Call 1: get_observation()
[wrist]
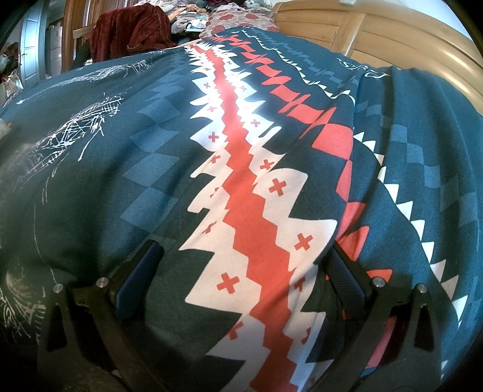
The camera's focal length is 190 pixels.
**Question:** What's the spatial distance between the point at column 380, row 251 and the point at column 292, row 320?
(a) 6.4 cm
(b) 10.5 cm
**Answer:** a

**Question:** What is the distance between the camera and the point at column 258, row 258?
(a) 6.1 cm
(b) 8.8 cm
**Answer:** b

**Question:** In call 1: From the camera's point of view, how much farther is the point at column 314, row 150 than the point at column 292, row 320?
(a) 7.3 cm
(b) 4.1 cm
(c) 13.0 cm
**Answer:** b

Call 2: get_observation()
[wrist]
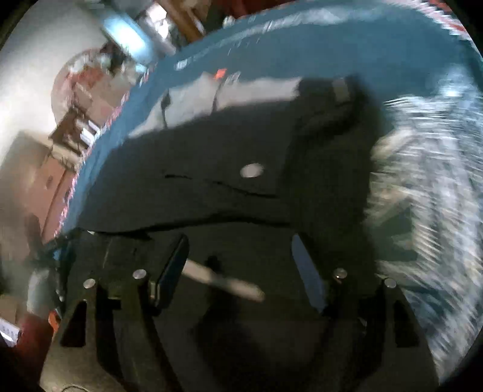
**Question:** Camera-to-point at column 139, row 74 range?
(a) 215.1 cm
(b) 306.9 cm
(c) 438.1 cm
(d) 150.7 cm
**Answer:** d

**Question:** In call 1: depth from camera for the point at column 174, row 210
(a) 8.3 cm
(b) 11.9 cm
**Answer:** b

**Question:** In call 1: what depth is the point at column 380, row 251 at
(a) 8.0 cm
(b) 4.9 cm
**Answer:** a

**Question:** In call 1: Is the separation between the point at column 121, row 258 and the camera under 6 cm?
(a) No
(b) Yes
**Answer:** a

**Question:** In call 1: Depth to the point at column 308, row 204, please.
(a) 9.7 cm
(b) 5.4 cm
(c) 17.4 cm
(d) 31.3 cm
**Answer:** a

